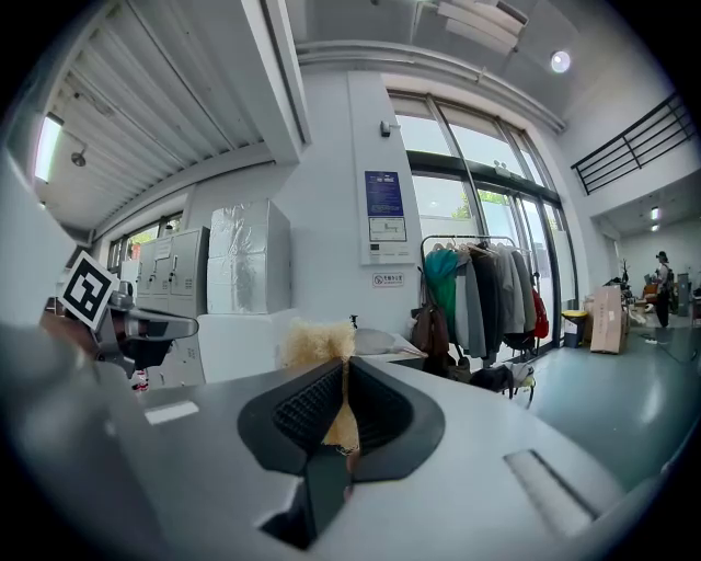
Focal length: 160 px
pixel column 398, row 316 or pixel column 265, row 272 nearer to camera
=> Pixel column 265, row 272
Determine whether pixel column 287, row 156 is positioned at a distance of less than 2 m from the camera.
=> Yep
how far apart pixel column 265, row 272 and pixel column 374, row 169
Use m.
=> ~1.27 m
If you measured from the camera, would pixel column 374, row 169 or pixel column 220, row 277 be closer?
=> Pixel column 220, row 277
